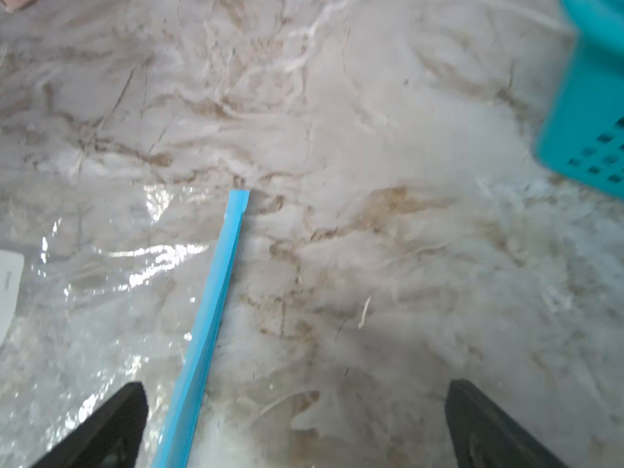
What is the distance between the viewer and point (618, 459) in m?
0.155

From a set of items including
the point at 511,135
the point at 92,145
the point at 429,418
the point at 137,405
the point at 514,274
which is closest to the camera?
the point at 137,405

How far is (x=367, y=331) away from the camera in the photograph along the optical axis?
7.22 inches

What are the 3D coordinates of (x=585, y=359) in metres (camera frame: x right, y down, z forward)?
(0.141, 0.060, 0.172)

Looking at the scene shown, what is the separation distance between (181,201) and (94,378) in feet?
0.380

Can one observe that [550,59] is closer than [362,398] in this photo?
No

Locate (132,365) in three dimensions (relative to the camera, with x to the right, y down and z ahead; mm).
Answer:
(-106, 73, 184)

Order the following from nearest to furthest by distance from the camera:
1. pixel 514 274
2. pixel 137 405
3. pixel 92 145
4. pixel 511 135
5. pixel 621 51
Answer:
pixel 137 405 < pixel 621 51 < pixel 514 274 < pixel 511 135 < pixel 92 145

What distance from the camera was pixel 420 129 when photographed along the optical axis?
237mm

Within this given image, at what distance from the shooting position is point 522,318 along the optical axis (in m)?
0.181

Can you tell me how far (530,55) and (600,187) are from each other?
125mm

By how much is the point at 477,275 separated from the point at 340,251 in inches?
3.22

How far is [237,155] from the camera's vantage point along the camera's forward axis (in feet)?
0.787

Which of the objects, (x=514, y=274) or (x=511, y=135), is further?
(x=511, y=135)

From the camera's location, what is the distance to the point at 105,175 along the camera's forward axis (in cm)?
24.1

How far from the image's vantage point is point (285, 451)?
0.536 feet

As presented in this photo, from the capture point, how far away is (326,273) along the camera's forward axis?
0.198 meters

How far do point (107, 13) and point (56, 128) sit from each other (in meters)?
0.158

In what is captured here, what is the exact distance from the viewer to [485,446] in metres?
0.081

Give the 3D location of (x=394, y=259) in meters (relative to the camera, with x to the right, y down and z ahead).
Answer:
(0.051, 0.015, 0.199)

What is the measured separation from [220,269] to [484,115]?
0.718 ft

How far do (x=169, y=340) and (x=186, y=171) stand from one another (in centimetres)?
11.7
